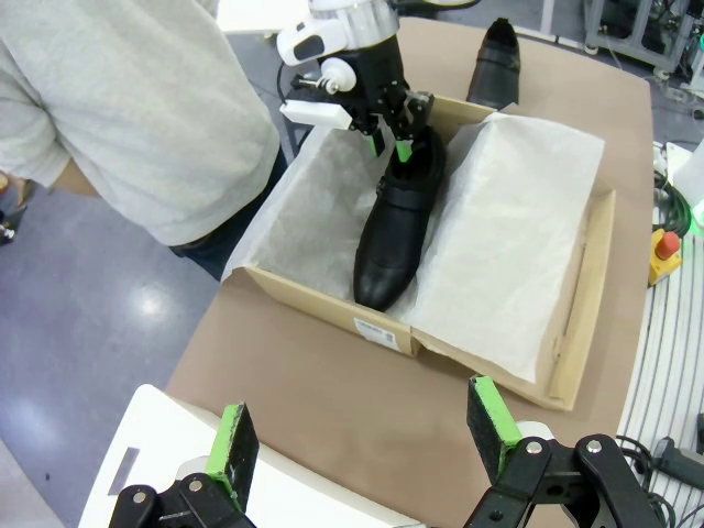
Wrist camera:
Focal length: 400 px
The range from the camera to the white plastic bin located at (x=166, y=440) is 19.0 inches.
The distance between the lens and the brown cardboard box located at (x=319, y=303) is 17.9 inches.
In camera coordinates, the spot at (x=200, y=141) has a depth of 22.9 inches.
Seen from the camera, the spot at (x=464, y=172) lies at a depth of 18.6 inches.
